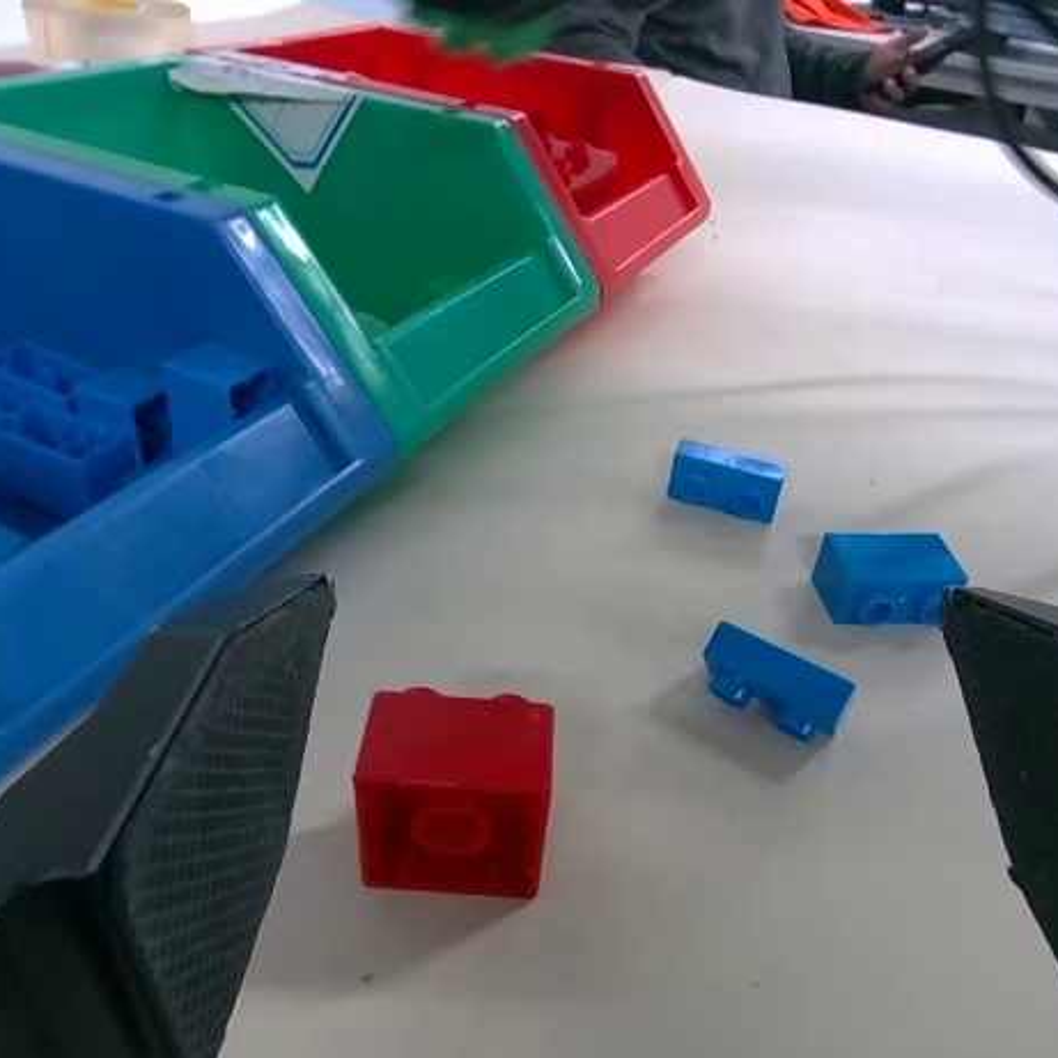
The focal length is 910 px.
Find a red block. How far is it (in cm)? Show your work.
Position in the image: (453, 795)
Edges: (353, 783), (550, 799)
Span in pixels = √((550 − 353)² + (799 − 783)²) = 198 px
Physical span ≈ 3.1 cm
Distance = focal length × physical span / span in pixels = 910 × 3.1 / 198 = 14.2 cm
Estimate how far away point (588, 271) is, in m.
0.30
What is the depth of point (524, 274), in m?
0.28
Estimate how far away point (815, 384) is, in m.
0.33
